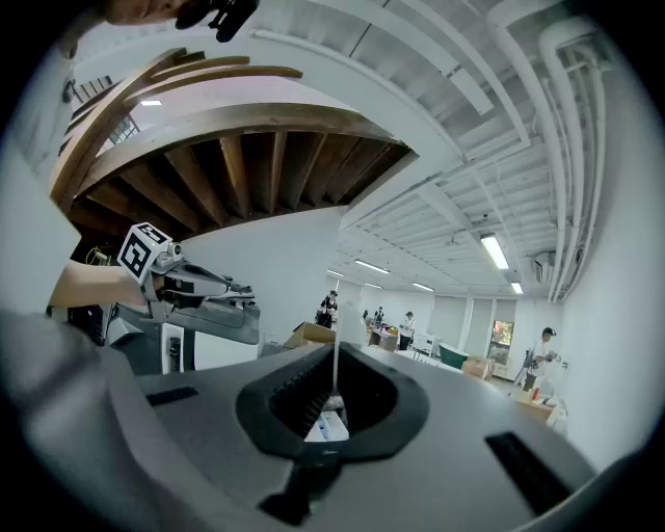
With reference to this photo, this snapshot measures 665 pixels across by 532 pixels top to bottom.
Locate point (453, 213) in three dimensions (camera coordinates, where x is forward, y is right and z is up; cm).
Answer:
(151.8, 135.5, 61.3)

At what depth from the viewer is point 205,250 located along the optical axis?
55.97 inches

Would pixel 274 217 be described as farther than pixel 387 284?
No

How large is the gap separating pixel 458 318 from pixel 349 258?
13.123ft

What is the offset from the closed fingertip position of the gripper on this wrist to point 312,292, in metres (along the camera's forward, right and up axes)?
(1.866, -0.300, -0.280)

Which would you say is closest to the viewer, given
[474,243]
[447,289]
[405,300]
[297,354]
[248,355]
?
[297,354]

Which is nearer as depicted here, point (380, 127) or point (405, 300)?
point (380, 127)

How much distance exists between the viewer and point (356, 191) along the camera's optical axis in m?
1.878

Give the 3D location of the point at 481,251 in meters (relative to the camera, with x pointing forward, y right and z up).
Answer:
(1.951, 2.295, 0.229)

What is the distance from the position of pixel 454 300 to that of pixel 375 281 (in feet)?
9.277

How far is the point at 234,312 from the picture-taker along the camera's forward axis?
22.24 inches

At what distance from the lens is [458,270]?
3392 millimetres

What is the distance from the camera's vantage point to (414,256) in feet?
11.292

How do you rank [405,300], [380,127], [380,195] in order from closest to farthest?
[380,127] < [380,195] < [405,300]

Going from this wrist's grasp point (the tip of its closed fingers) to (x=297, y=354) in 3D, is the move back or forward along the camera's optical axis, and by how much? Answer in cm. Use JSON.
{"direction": "back", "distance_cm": 2.3}

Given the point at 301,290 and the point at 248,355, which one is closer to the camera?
the point at 248,355

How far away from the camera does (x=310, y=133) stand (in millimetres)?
760

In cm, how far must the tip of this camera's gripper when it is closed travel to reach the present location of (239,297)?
74.8

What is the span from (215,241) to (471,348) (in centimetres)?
637.7

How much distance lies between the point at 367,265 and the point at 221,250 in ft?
11.264

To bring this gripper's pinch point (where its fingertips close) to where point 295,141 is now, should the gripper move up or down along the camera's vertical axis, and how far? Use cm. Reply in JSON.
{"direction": "up", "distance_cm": 85.3}

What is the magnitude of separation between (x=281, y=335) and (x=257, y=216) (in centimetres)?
134.1

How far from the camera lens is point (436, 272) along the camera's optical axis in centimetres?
397.7

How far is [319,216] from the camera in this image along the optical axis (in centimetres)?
198.0

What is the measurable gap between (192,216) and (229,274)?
28.00 inches

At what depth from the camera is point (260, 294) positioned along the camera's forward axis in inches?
65.86

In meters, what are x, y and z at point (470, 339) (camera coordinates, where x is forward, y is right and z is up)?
(3.653, 4.067, -2.216)
